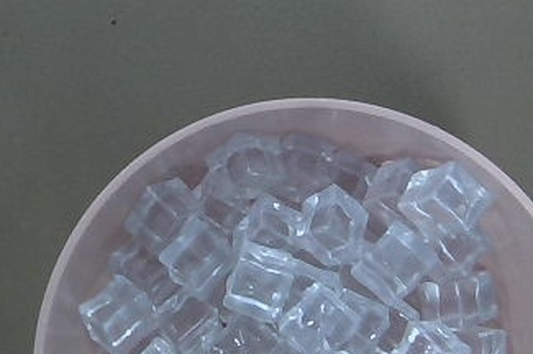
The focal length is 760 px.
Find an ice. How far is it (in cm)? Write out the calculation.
Pixel: (117, 317)
Opposite edges: (93, 339), (143, 294)
Apparent size = √((143 - 93)² + (339 - 294)²) = 67 px
True size ≈ 2.7 cm
Distance from the camera = focal length · true size / apparent size = 760 · 2.7 / 67 = 30.6 cm
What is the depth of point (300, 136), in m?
0.302
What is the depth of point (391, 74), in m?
0.363
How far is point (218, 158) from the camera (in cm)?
30.9
